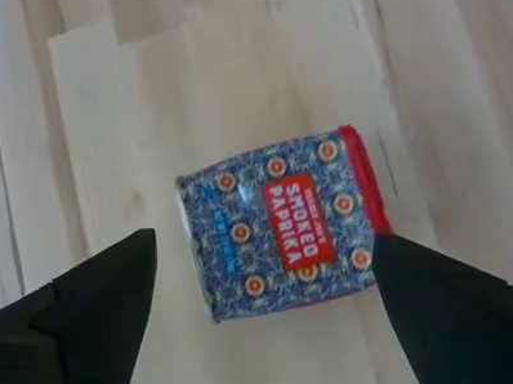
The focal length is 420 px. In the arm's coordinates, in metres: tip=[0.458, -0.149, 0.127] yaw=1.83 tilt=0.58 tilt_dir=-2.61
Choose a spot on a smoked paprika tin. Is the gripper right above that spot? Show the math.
Smoked paprika tin: at (282, 208)
Going straight down, the gripper lands at: (280, 253)
Error right in the picture ≈ 0.001 m
Error up in the picture ≈ 0.019 m
Picture right, in the arm's axes = (cos(yaw), sin(yaw)) = (cos(1.83), sin(1.83)) = (-0.256, 0.967)
Picture up, in the arm's axes = (-sin(yaw), cos(yaw)) = (-0.967, -0.256)
Move = error right * picture right + error up * picture up = 0.001 * (-0.256, 0.967) + 0.019 * (-0.967, -0.256) = (-0.019, -0.004) m
Goal = tip + move = (0.458, -0.149) + (-0.019, -0.004) = (0.439, -0.153) m
Length of the move = sqrt((-0.019)^2 + (-0.004)^2) = 0.019 m
Lined up (within 0.02 m)? 0.019 < 0.02, so yes
